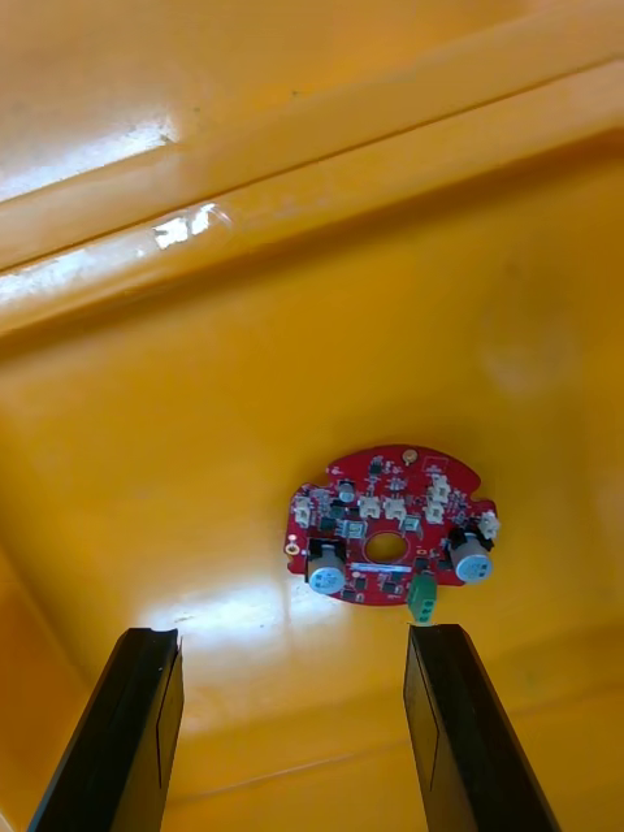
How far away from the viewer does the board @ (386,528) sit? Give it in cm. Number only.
22.6

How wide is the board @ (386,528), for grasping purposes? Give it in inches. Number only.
3.5

